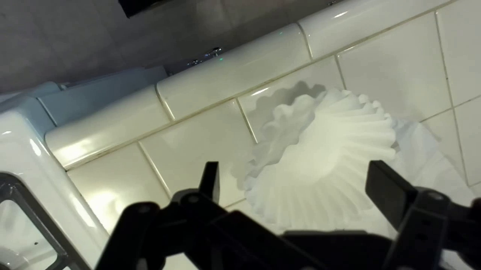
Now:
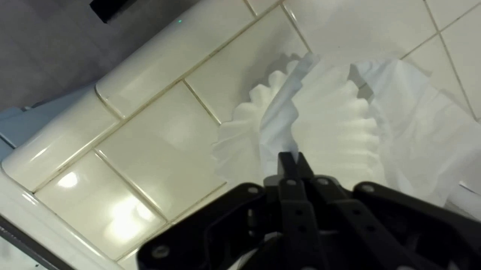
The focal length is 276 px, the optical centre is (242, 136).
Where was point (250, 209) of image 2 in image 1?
on the gripper
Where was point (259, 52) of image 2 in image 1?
[306, 90]
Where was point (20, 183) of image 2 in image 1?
[58, 160]
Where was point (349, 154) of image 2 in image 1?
hidden
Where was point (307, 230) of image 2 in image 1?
on the gripper
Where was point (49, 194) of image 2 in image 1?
[80, 174]
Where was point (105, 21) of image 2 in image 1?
[128, 16]
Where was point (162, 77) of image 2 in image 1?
[219, 92]
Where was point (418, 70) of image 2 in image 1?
[431, 134]
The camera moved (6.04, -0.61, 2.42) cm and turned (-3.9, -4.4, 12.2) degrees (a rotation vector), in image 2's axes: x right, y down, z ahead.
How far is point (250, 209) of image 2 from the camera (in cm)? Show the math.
Same point in image 1: it moves with the camera, so can't triangulate
Estimated depth ~ 11.4 cm
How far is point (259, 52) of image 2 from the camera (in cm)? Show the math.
Same point in image 1: (306, 90)
Lens distortion: small
Corrected for the turn = (306, 90) rotated by (3.9, 4.4, -12.2) degrees = (316, 54)
Disparity in x = 316 - 259 = 57 px
Pixels from centre = 316 - 242 = 74 px
Depth = (focal length * move right - pixels from centre * move ahead) / disparity = (276 * 6.04 - 74 * 2.42) / 57 = (1667.04 - 179.08) / 57 = 1487.96 / 57 = 26.1 cm
